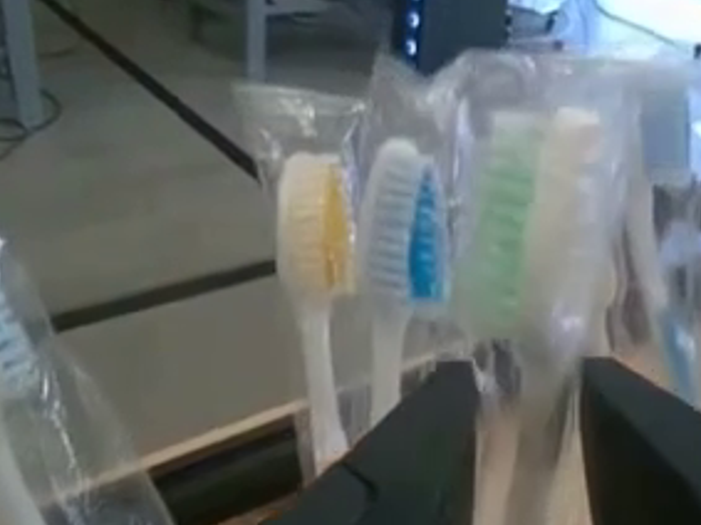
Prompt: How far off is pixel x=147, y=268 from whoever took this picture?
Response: Around 207 cm.

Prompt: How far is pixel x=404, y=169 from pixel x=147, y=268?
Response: Close to 201 cm.

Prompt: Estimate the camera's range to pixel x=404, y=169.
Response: 13 cm from the camera.

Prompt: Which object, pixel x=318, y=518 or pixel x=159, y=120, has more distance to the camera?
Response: Pixel x=159, y=120, it's more distant.

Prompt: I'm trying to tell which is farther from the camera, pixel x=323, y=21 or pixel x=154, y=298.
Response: Pixel x=323, y=21, I'd say.

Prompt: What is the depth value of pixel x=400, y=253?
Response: 13 cm from the camera.

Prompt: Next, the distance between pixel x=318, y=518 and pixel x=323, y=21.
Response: It comes to 426 cm.

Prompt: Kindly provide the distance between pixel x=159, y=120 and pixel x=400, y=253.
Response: I get 294 cm.

